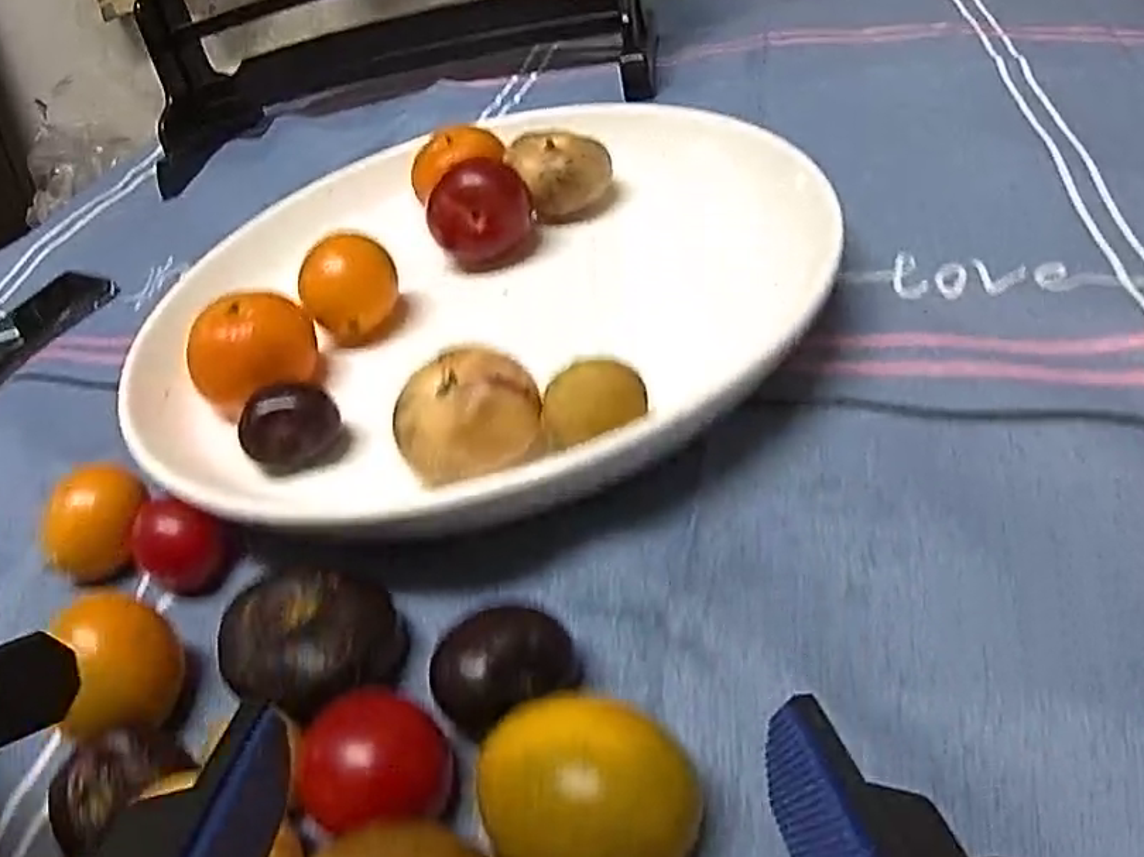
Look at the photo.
**Across, is the red fruit at (479, 209) bigger than 2 inches?**
No

**How far is the yellow fruit at (589, 802) to the red fruit at (479, 209)?**
Around 9.3 inches, point to point.

**which is deeper the yellow fruit at (589, 802) or the red fruit at (479, 209)**
The red fruit is deeper.

